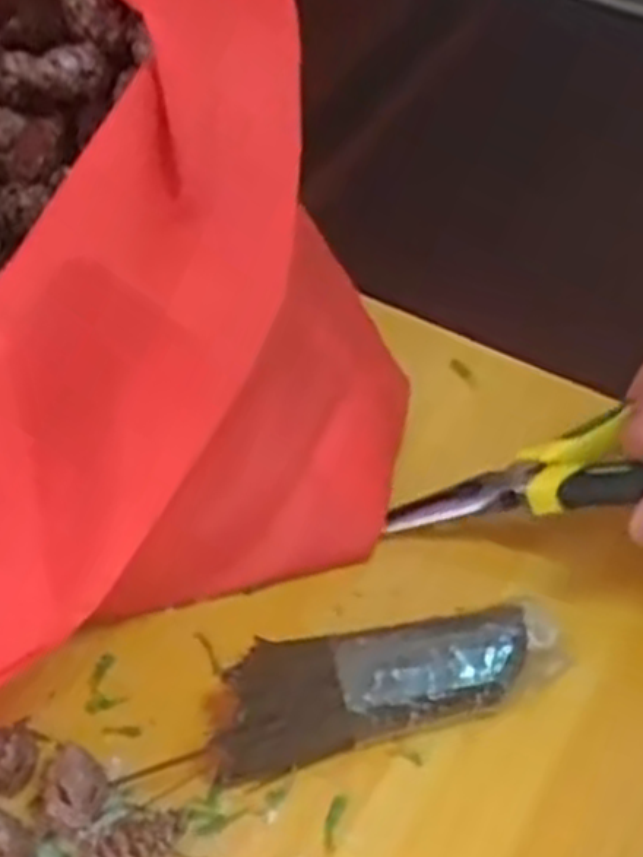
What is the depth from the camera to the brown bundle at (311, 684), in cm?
42.7
